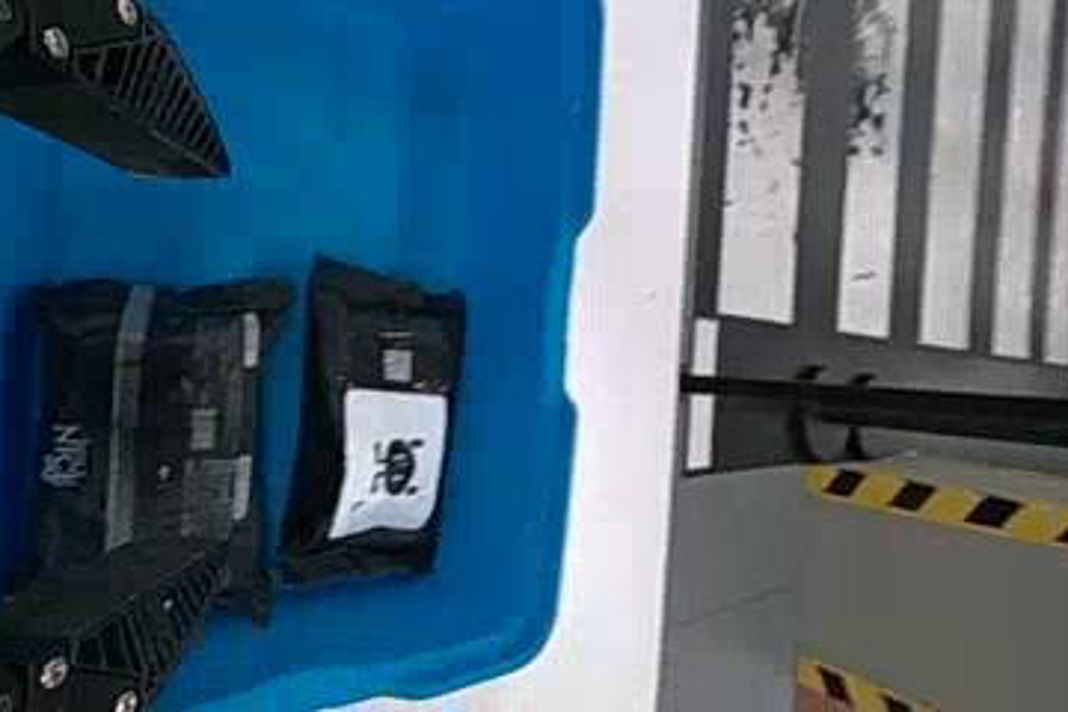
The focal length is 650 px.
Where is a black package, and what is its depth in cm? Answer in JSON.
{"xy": [387, 330], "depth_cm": 28.8}
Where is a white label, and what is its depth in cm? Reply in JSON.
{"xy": [396, 422], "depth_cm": 28.6}
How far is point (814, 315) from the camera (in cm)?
213.5
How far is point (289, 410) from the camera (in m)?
0.288
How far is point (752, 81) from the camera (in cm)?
186.9
